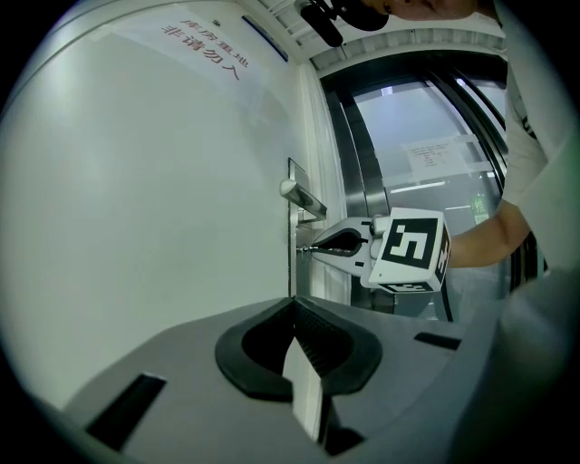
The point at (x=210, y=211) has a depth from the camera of 13.8cm.
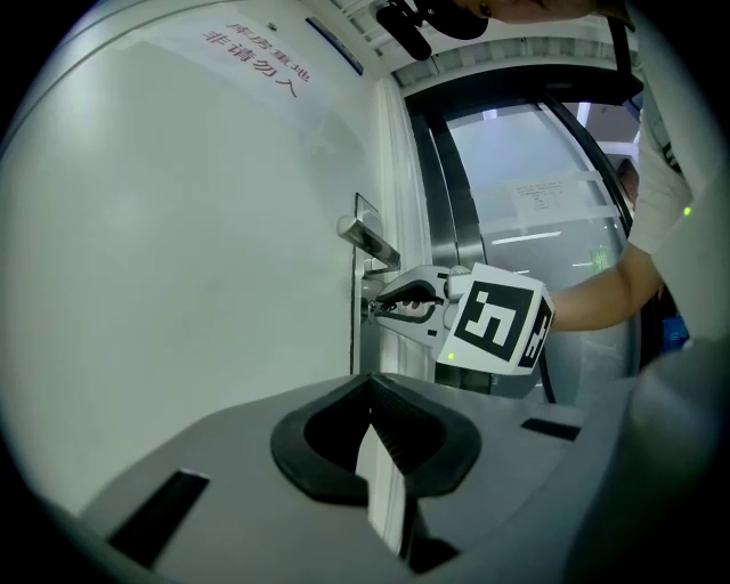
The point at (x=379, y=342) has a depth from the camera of 28.3cm.
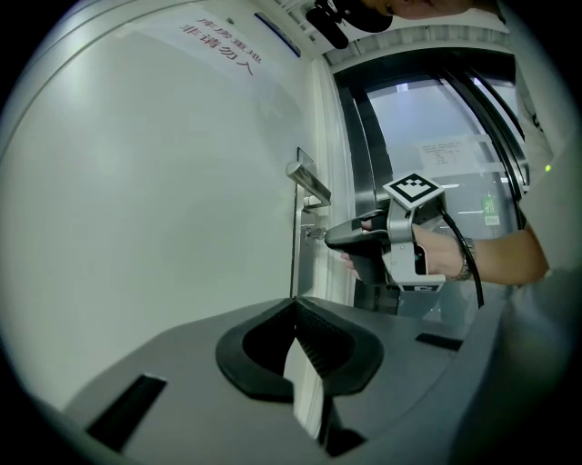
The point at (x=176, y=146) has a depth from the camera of 11.0cm.
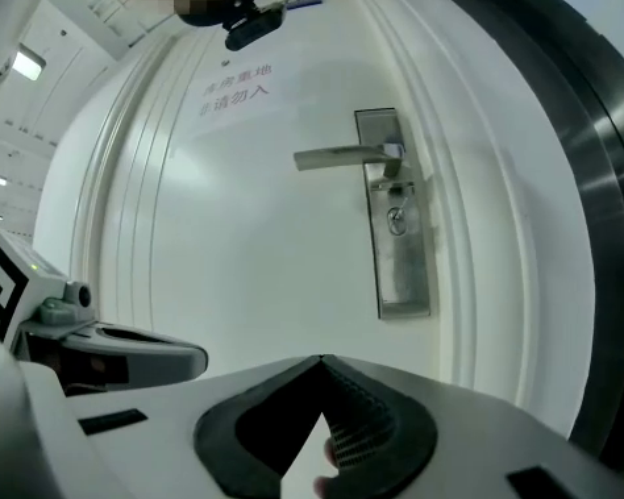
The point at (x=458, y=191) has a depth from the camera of 21.3cm.
